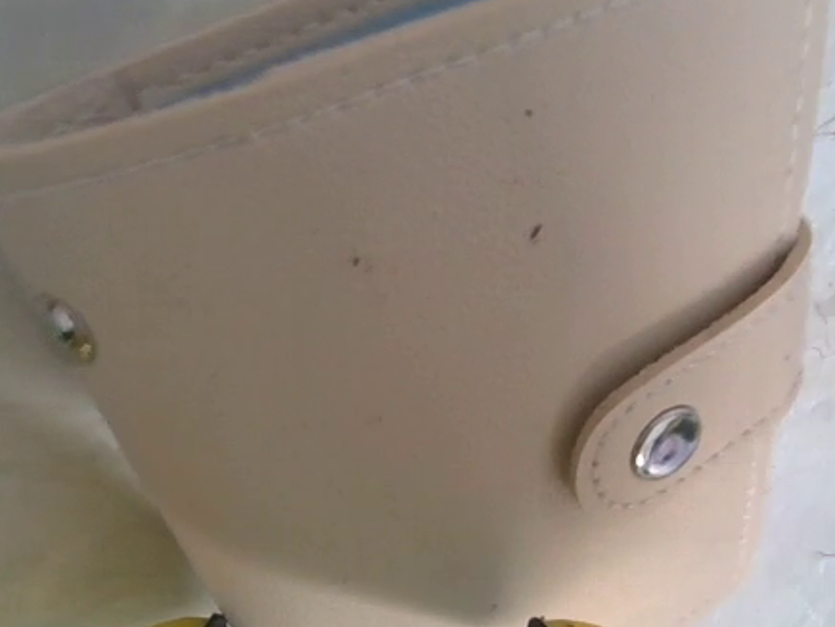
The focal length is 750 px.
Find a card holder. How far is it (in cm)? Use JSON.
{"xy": [422, 351], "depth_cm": 7.0}
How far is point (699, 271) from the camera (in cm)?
7.8
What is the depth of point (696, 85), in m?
0.067
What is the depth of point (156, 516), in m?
0.089
